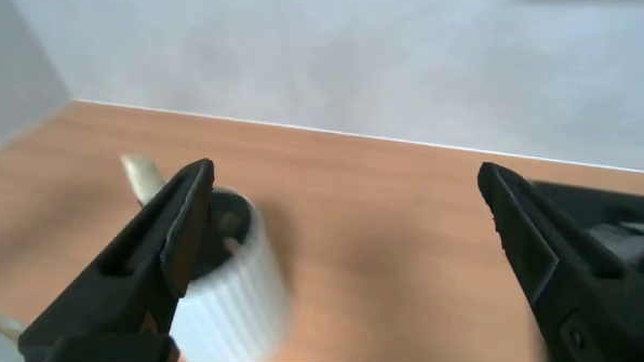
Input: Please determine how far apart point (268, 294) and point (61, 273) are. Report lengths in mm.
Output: 430
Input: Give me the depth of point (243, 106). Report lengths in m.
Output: 0.899
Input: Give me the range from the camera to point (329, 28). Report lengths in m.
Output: 0.683
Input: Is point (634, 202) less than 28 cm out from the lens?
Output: No
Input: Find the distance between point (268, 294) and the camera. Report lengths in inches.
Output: 17.0
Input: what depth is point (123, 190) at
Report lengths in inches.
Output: 30.7
